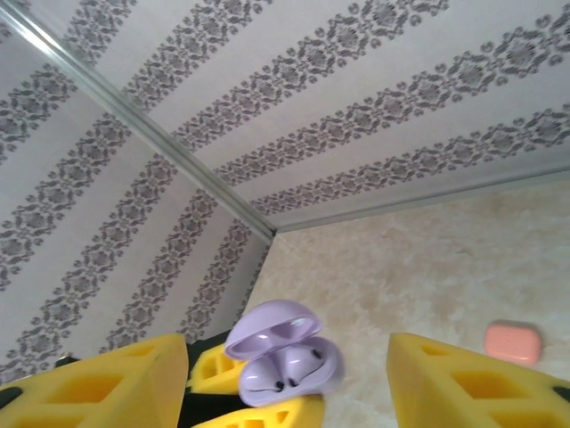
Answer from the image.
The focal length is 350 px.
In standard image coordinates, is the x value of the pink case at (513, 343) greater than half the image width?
yes
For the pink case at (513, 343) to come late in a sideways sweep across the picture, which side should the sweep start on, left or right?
left
